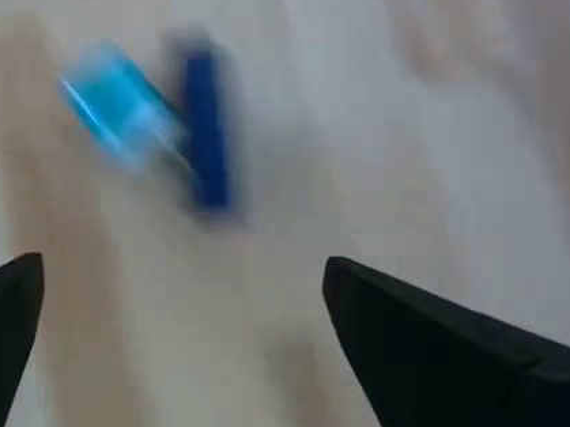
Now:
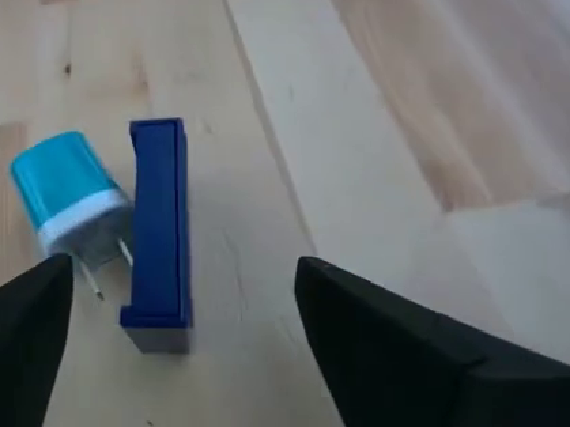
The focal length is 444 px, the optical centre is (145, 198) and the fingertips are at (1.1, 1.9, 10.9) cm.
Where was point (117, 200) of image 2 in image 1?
[165, 112]
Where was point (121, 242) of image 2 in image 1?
[173, 147]
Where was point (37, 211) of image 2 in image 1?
[97, 124]
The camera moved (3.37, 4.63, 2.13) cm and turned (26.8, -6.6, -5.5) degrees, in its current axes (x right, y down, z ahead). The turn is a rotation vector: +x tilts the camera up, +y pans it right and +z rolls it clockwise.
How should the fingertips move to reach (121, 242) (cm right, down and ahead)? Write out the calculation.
In image 1: (173, 147)
Lens distortion: small
With the camera's turn undone = (173, 147) rotated by (-26.8, 6.6, 5.5) degrees = (224, 368)
Parallax in y = 368 - 242 = 126 px
Pixels from centre = 368 - 198 = 170 px
Depth = (focal length × move down - pixels from centre × move ahead) / parallax = (444 × 4.63 - 170 × 2.13) / 126 = (2055.72 - 362.1) / 126 = 1693.62 / 126 = 13.4 cm
Right of the camera = (x - centre x) × depth / focal length = (121 - 145) × 13.4 / 444 = -0.7 cm
Down from the camera = (y - centre y) × depth / focal length = (242 - 198) × 13.4 / 444 = 1.3 cm
Offset = (right, down, depth) - fingertips = (-0.7, 1.3, 13.4) - (1.1, 1.9, 10.9) = (-1.8, -0.6, 2.5) cm
Would the fingertips close on that exact spot? no
